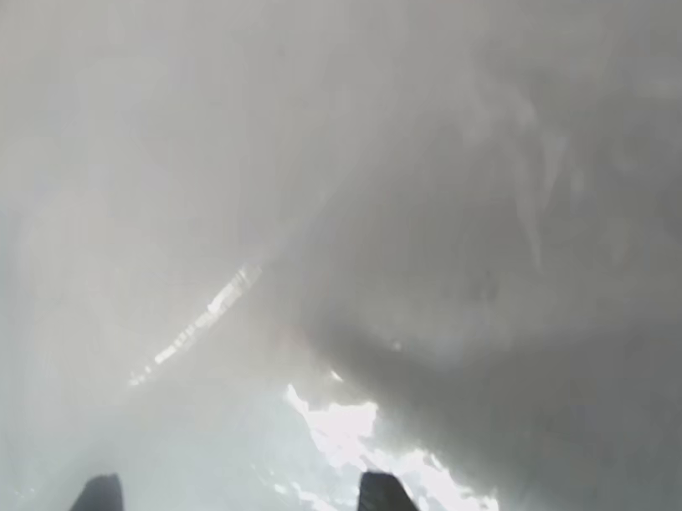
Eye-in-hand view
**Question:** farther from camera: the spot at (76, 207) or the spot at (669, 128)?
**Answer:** The spot at (76, 207).

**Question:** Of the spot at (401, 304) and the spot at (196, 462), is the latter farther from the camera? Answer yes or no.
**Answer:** Yes.

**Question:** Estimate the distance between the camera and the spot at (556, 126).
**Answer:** 10.0 cm.

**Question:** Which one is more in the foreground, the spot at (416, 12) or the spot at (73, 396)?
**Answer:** The spot at (416, 12).

